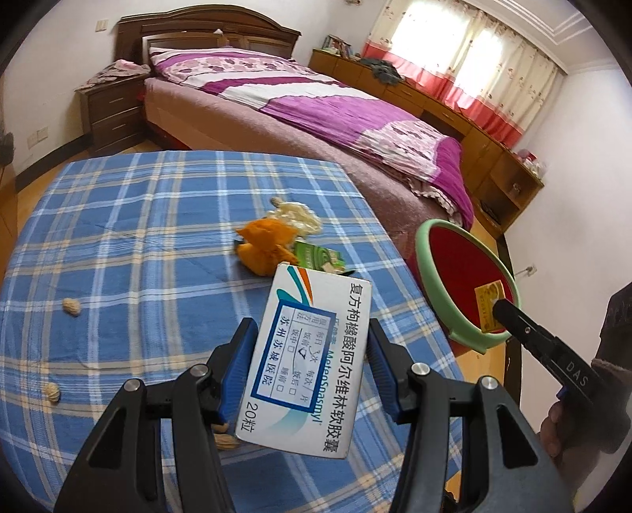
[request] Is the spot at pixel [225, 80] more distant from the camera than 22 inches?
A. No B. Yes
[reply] B. Yes
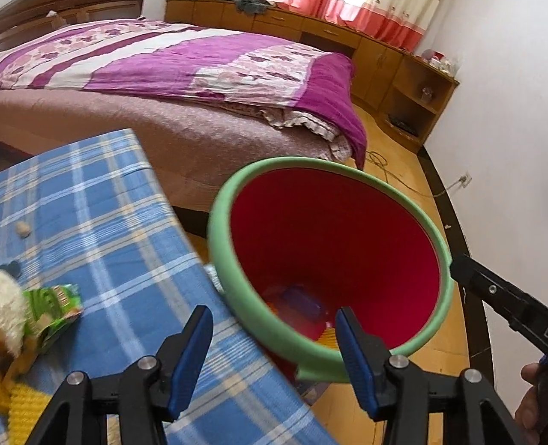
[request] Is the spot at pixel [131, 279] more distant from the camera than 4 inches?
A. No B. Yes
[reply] B. Yes
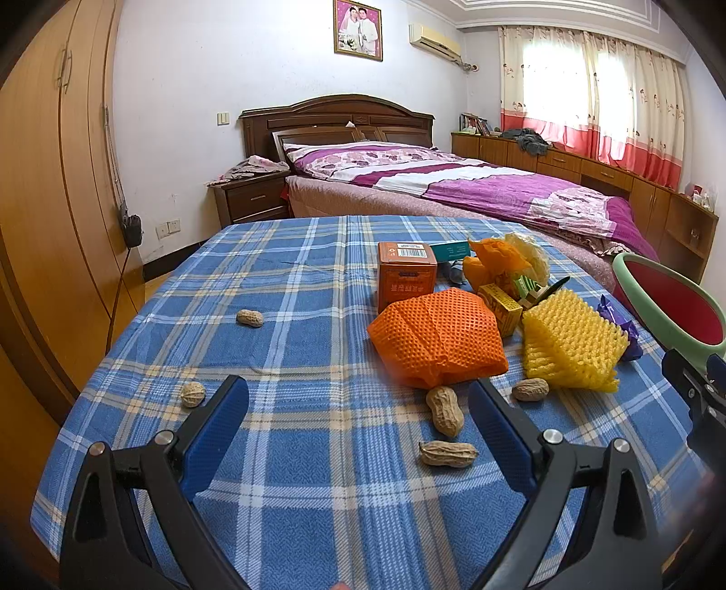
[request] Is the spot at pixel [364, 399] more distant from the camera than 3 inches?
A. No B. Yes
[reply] B. Yes
